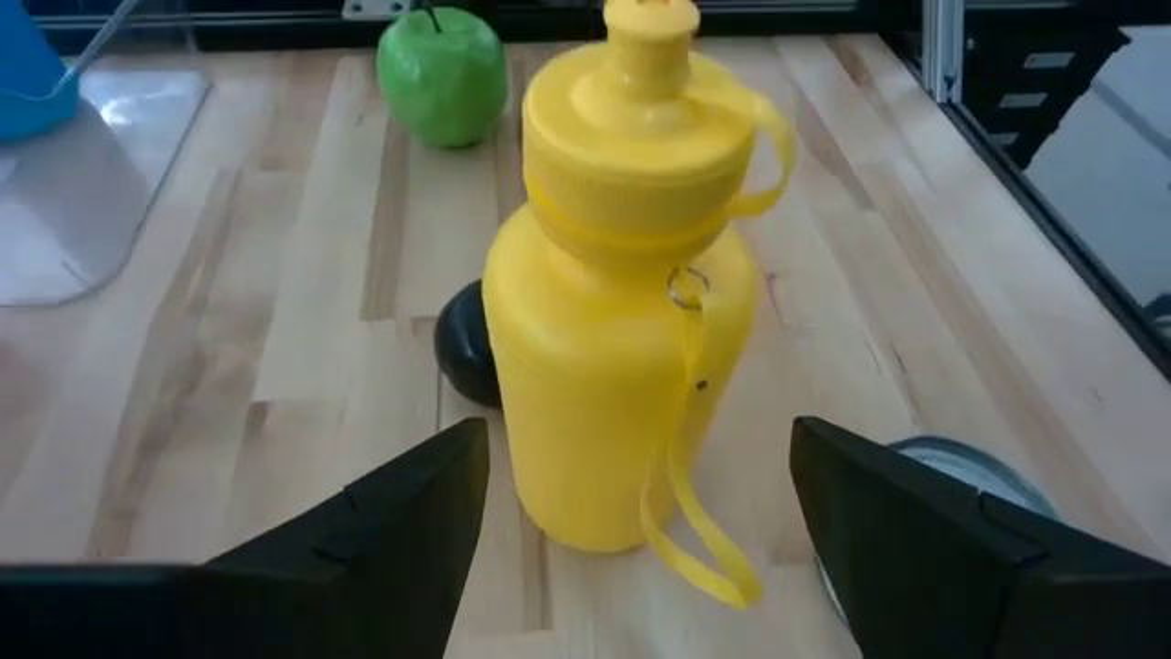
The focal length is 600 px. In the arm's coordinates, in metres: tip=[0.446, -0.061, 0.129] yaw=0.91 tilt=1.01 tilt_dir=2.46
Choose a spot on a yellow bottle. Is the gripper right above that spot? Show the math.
Yellow bottle: at (623, 330)
Spot straight below the gripper: (607, 620)
Error right in the image ≈ -0.002 m
Error up in the image ≈ 0.032 m
Image right, in the arm's axes = (cos(yaw), sin(yaw)) = (cos(0.91), sin(0.91)) = (0.614, 0.790)
Image up, in the arm's axes = (-sin(yaw), cos(yaw)) = (-0.790, 0.614)
Move = error right × image right + error up × image up = -0.002 × (0.614, 0.790) + 0.032 × (-0.790, 0.614) = (-0.027, 0.018) m
Target = tip + move = (0.446, -0.061) + (-0.027, 0.018) = (0.419, -0.043) m
Distance to move = √((-0.027)² + 0.018²) = 0.032 m
Lined up (within 0.02 m)? 0.032 ≥ 0.02, so no
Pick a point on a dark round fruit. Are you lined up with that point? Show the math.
Dark round fruit: at (461, 348)
Spot straight below the gripper: (607, 620)
Error right in the image ≈ -0.061 m
Error up in the image ≈ 0.095 m
Image right, in the arm's axes = (cos(yaw), sin(yaw)) = (cos(0.91), sin(0.91)) = (0.614, 0.790)
Image up, in the arm's axes = (-sin(yaw), cos(yaw)) = (-0.790, 0.614)
Move = error right × image right + error up × image up = -0.061 × (0.614, 0.790) + 0.095 × (-0.790, 0.614) = (-0.113, 0.010) m
Target = tip + move = (0.446, -0.061) + (-0.113, 0.010) = (0.333, -0.051) m
Distance to move = √((-0.113)² + 0.010²) = 0.113 m
Lined up (within 0.02 m)? 0.113 ≥ 0.02, so no
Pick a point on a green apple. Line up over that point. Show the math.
Green apple: at (441, 72)
Spot straight below the gripper: (607, 620)
Error right in the image ≈ -0.095 m
Error up in the image ≈ 0.279 m
Image right, in the arm's axes = (cos(yaw), sin(yaw)) = (cos(0.91), sin(0.91)) = (0.614, 0.790)
Image up, in the arm's axes = (-sin(yaw), cos(yaw)) = (-0.790, 0.614)
Move = error right × image right + error up × image up = -0.095 × (0.614, 0.790) + 0.279 × (-0.790, 0.614) = (-0.279, 0.096) m
Target = tip + move = (0.446, -0.061) + (-0.279, 0.096) = (0.167, 0.035) m
Distance to move = √((-0.279)² + 0.096²) = 0.295 m
Lined up before the move (within 0.02 m)? 0.295 ≥ 0.02, so no
